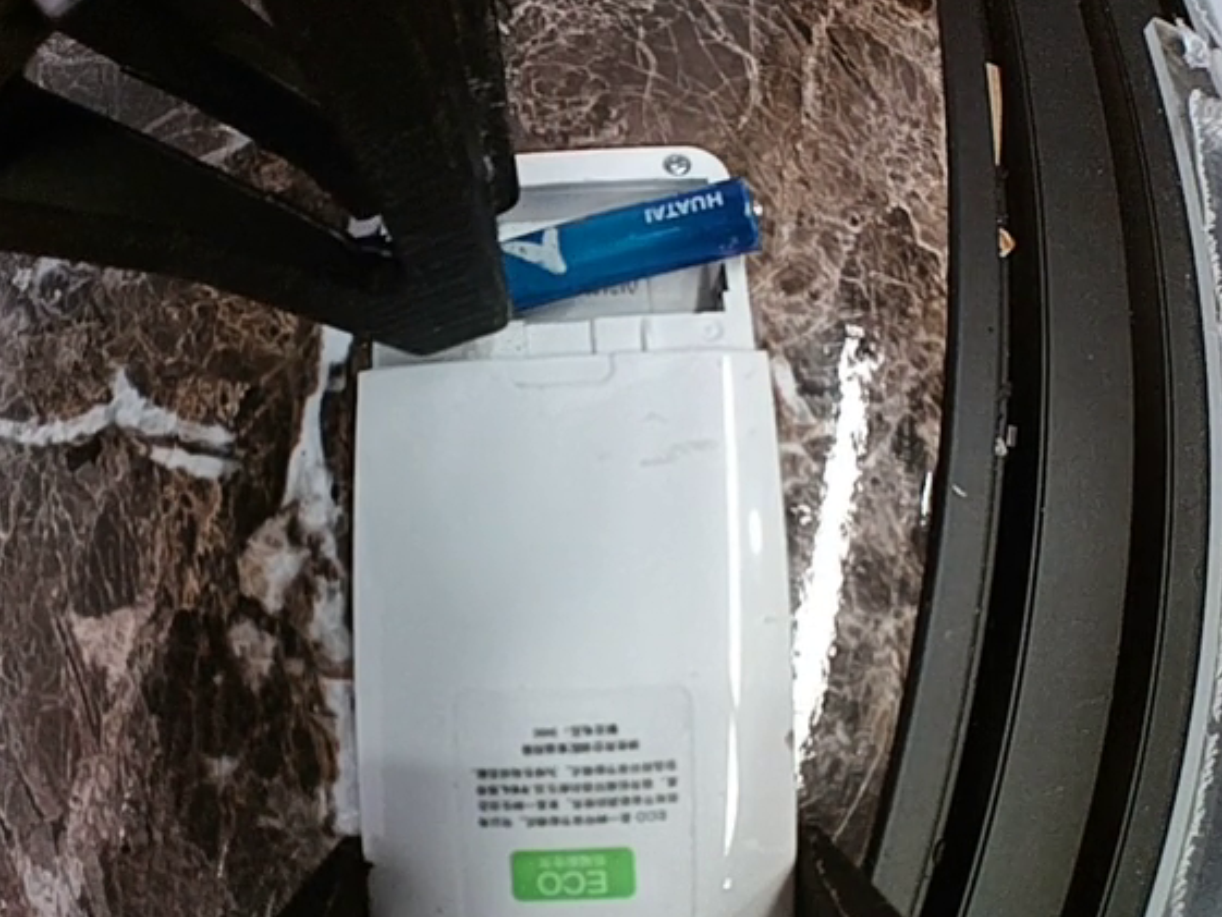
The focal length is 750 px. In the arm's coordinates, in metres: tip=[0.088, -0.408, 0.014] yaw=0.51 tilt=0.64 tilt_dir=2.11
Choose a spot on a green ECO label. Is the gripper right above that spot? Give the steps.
Green ECO label: at (543, 874)
Spot straight below the gripper: (583, 871)
Gap right in the picture ≈ -0.004 m
Gap up in the picture ≈ 0.003 m
Picture right, in the arm's axes = (cos(yaw), sin(yaw)) = (cos(0.51), sin(0.51)) = (0.873, 0.488)
Picture up, in the arm's axes = (-sin(yaw), cos(yaw)) = (-0.488, 0.873)
Move = gap right * picture right + gap up * picture up = -0.004 * (0.873, 0.488) + 0.003 * (-0.488, 0.873) = (-0.005, 0.001) m
Target = tip + move = (0.088, -0.408) + (-0.005, 0.001) = (0.083, -0.407) m
Distance to move = sqrt((-0.005)^2 + 0.001^2) = 0.005 m
Lined up (within 0.02 m)? 0.005 < 0.02, so yes
